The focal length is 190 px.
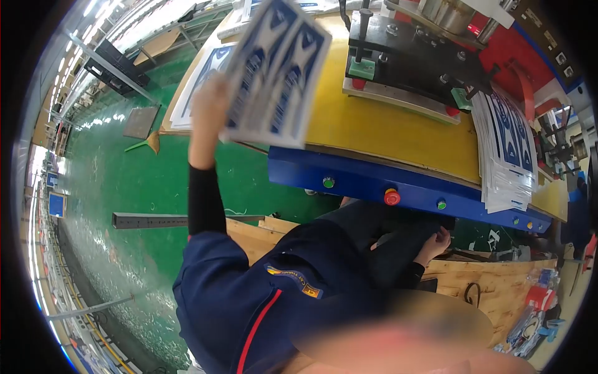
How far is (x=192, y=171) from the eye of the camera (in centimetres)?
29.3

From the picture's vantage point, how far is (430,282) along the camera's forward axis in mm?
574

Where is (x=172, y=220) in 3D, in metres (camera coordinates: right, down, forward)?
(-0.378, 0.083, 0.421)

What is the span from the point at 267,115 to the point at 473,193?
1.878 feet

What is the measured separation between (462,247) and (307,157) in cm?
169.1

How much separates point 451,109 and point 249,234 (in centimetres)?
73.5

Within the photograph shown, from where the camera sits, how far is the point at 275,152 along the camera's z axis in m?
0.45

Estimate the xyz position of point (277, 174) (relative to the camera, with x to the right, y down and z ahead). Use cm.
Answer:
(-8.1, -3.8, 46.4)

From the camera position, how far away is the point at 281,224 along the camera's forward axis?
3.945 feet

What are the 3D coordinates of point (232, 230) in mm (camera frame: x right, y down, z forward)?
(-296, 154, 672)

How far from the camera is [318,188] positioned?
464 millimetres

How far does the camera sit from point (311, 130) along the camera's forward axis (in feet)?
1.35

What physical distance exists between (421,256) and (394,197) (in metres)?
0.23

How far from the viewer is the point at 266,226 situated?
122.9 centimetres

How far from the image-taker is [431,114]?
1.175 ft

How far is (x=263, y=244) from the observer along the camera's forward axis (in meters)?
0.67

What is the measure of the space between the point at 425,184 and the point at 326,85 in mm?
336

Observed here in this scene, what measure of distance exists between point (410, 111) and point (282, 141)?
0.30 metres
